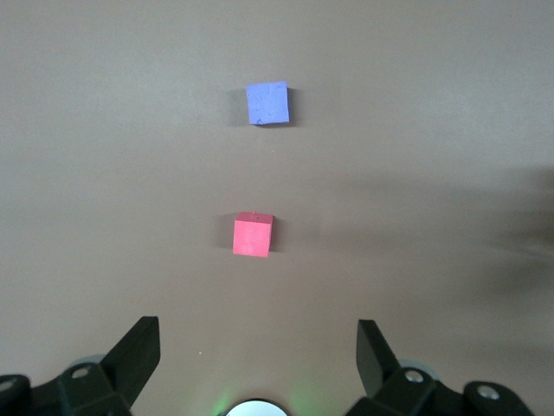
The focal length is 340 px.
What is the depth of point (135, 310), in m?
0.67
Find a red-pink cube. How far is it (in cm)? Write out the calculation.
Pixel: (253, 225)
Opposite edges: (234, 231), (270, 236)
Size in pixels = sqrt((270 - 234)**2 + (236 - 231)**2) = 36 px
Actual size ~ 6.1 cm
Distance = focal length * actual size / size in pixels = 340 * 6.1 / 36 = 57.6 cm
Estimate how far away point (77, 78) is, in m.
0.57
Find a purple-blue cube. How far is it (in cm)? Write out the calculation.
Pixel: (268, 100)
Opposite edges: (266, 83), (269, 123)
Size in pixels = sqrt((269 - 266)**2 + (123 - 83)**2) = 40 px
Actual size ~ 5.9 cm
Distance = focal length * actual size / size in pixels = 340 * 5.9 / 40 = 50.2 cm
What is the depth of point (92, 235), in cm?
63.4
